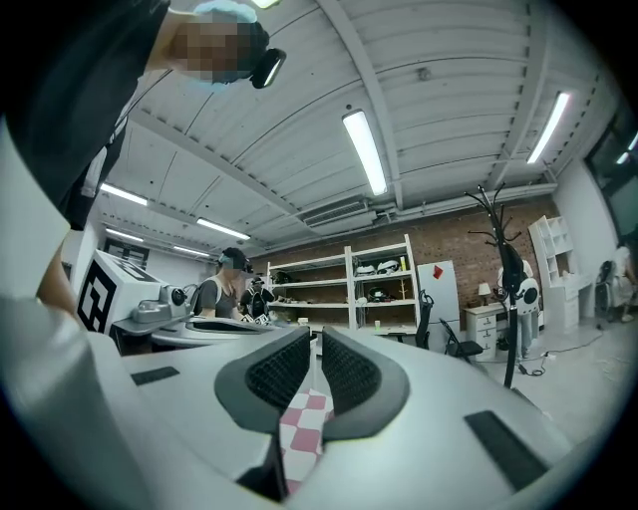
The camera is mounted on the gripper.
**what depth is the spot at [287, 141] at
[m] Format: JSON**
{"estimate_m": 1.56}

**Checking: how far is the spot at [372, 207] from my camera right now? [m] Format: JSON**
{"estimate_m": 2.66}

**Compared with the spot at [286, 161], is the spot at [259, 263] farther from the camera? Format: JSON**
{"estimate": true}

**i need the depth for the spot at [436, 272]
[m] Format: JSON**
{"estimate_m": 1.80}

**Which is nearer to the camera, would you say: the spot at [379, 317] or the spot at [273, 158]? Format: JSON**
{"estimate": "spot at [273, 158]"}

